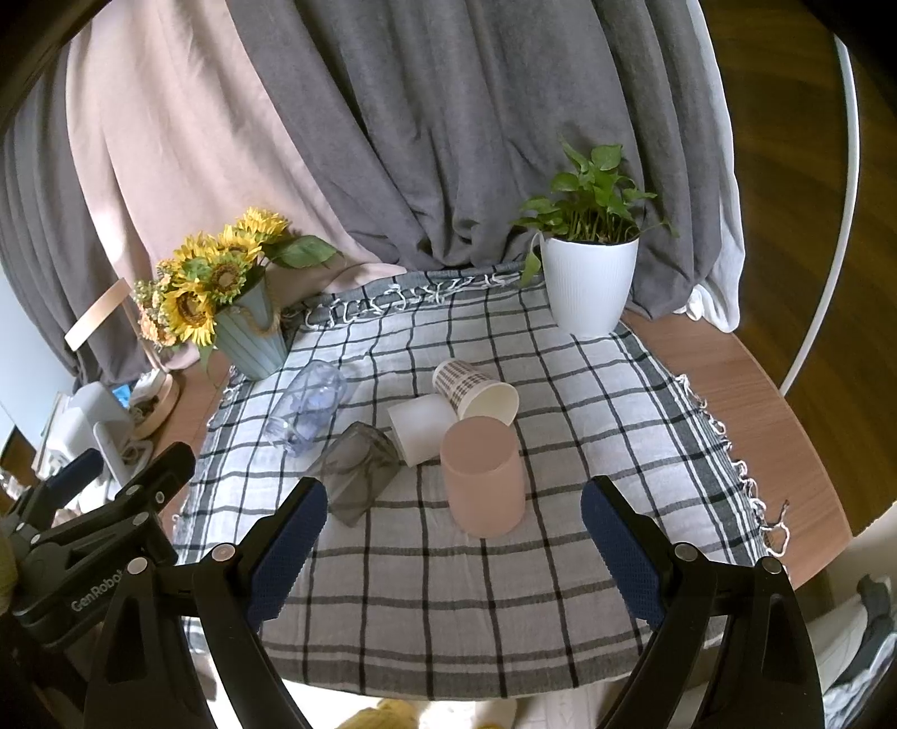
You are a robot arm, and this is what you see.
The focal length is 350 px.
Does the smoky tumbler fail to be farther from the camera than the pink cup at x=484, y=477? no
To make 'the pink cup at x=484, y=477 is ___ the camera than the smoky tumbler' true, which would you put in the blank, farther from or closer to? closer to
